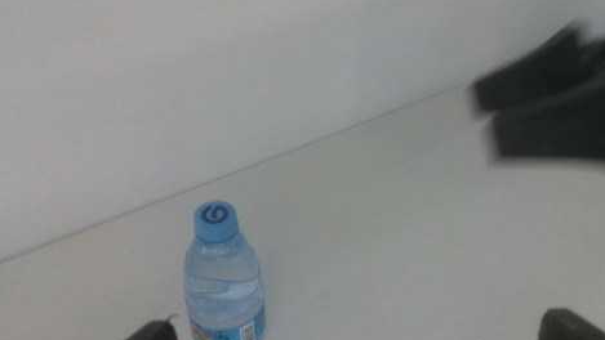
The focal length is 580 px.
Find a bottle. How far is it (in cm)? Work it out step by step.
Pixel: (225, 278)
Edge pixels: (184, 283), (263, 279)
Size in the image = √((263 - 184)² + (283 - 279)²) = 79 px
Actual size ≈ 6.4 cm
Distance from the camera = focal length × actual size / size in the image = 580 × 6.4 / 79 = 47.0 cm
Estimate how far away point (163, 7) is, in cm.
53.4
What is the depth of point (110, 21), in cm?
51.4
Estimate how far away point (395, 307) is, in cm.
59.0
